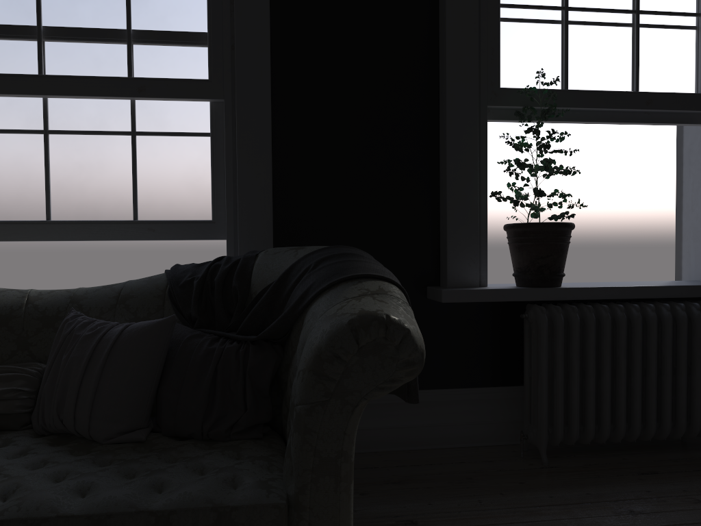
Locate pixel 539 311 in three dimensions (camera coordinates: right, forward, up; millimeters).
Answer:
(979, 3151, -188)

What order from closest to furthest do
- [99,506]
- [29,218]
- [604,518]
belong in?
[99,506] < [604,518] < [29,218]

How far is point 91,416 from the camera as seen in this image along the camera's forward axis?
2.11 m

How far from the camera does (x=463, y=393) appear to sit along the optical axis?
3.46 meters

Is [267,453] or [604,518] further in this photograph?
[604,518]

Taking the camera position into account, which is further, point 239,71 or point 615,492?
point 239,71

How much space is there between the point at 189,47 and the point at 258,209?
2.94ft

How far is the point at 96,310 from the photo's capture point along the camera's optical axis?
8.38 ft

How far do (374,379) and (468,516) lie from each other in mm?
1205

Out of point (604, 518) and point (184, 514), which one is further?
point (604, 518)

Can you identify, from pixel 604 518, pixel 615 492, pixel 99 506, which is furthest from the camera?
pixel 615 492

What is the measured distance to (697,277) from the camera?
3.78 m

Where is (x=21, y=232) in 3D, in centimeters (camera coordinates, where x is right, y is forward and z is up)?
(-166, 306, 21)

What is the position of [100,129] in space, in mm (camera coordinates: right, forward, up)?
(-1286, 3121, 747)

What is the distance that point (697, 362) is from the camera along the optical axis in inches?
128

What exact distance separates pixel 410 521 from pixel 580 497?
0.82m

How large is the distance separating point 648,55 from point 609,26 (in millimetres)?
284

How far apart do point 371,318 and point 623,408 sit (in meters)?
2.13

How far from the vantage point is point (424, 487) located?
9.38 ft

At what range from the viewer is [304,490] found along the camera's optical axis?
1672 millimetres

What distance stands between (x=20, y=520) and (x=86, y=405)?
1.82 ft

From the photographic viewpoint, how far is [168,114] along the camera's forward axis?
316cm

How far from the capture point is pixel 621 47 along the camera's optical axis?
343 cm
